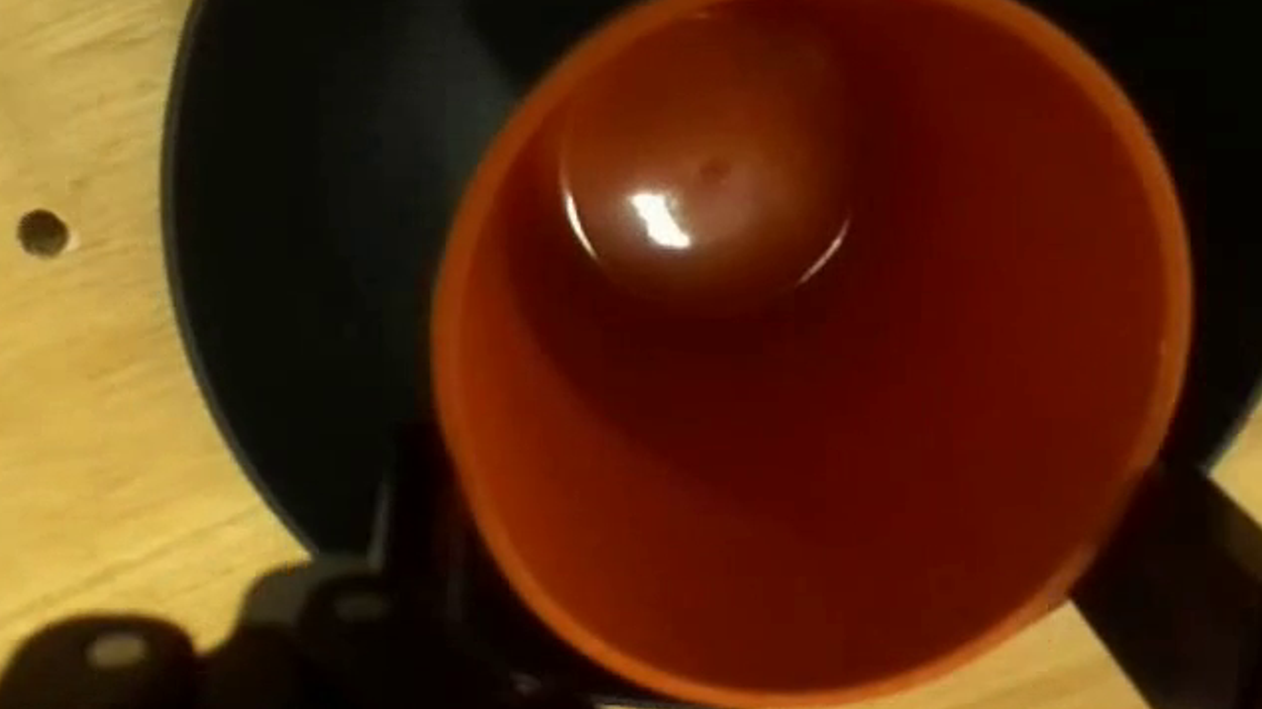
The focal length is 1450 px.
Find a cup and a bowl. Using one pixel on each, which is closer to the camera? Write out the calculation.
Cup: at (827, 418), depth: about 20.1 cm
Bowl: at (351, 82), depth: about 24.2 cm
Depths: 20.1 < 24.2
Closer to the camera: cup
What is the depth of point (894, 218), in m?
0.207
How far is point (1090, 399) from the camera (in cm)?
16.0
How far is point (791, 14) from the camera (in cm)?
20.9
